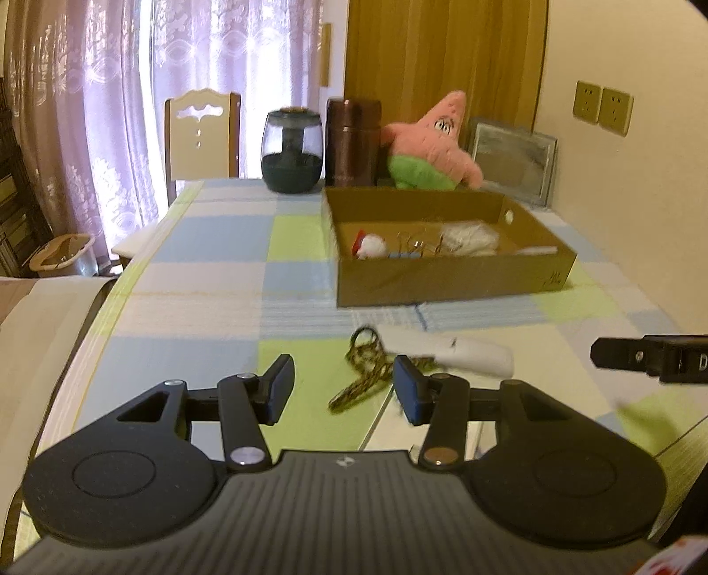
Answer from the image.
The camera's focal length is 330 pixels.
Guess how far the spot at pixel (578, 128) is from the lens. (in millimeters) Reply in plain English.
The depth at the spot at pixel (578, 128) is 544 mm.

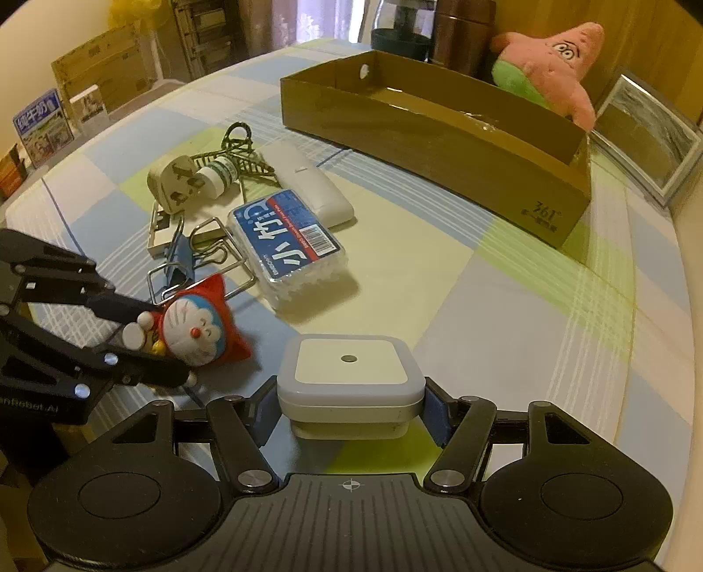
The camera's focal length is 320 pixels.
Guess how far the spot at pixel (503, 462) is from the lens. (in millimeters) Reply in plain English.
The depth at the spot at pixel (503, 462) is 159 mm.

